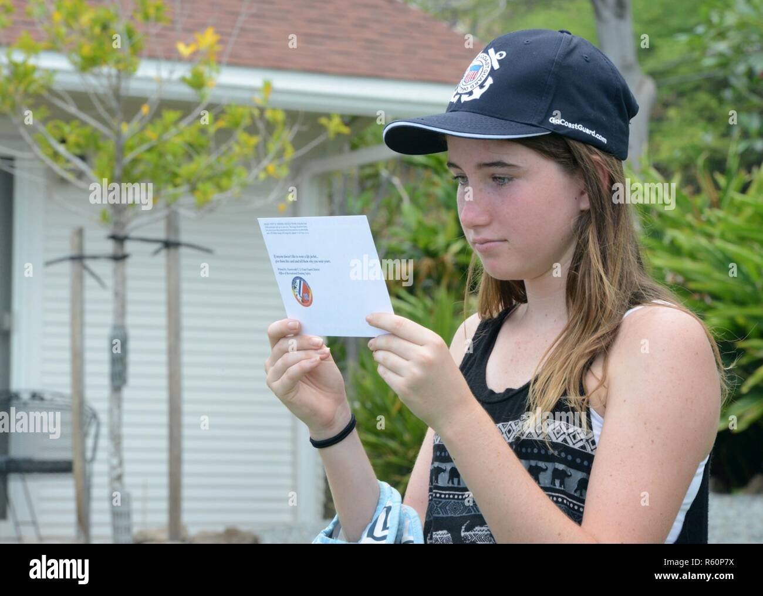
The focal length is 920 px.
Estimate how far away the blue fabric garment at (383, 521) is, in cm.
195.6
